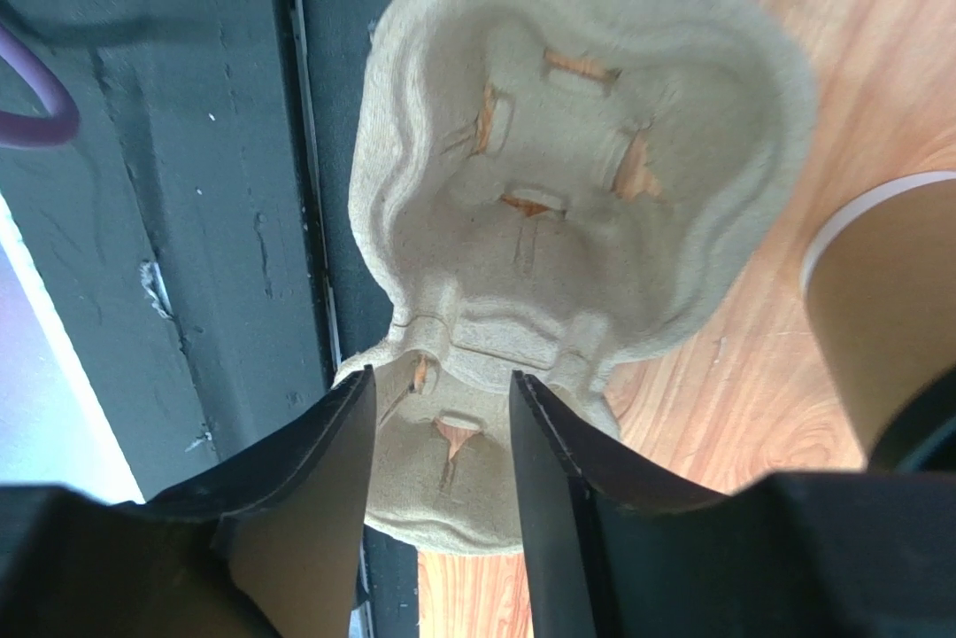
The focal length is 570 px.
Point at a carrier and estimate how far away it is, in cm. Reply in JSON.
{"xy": [575, 200], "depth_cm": 18.8}
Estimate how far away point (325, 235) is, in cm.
21.5
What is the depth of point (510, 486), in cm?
24.5
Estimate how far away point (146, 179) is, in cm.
20.3
